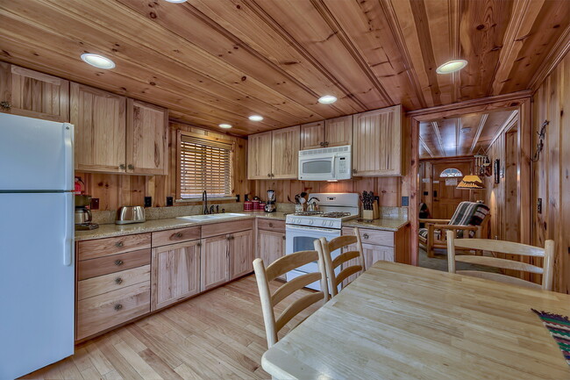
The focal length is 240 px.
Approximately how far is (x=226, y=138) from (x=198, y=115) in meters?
0.84

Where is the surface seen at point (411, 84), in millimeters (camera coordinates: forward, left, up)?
(2064, -1095, 909)

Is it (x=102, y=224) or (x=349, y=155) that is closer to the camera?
(x=102, y=224)

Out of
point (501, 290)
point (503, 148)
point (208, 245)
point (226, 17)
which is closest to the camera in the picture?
point (501, 290)

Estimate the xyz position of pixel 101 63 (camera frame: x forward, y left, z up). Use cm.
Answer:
(170, 130, 90)

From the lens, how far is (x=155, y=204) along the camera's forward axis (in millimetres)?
2893

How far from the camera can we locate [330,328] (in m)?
0.76

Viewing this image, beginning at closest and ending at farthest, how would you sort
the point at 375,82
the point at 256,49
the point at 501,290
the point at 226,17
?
the point at 501,290, the point at 226,17, the point at 256,49, the point at 375,82

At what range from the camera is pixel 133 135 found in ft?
7.79

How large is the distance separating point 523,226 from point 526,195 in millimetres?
297

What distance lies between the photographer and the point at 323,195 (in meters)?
3.37

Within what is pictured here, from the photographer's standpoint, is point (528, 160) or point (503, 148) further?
point (503, 148)

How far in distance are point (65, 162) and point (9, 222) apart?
46 cm

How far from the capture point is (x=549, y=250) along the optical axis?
1.14m

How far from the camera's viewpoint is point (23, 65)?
5.70 feet

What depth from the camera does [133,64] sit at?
1.73 m

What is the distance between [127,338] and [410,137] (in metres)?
3.43

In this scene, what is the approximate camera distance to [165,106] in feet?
8.60

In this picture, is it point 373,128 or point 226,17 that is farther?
point 373,128

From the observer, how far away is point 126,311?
2035mm

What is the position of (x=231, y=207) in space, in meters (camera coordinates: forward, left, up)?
(3.72, 0.84, -0.27)

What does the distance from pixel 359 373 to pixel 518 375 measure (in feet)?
1.25

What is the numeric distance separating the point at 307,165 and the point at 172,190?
1.77 meters
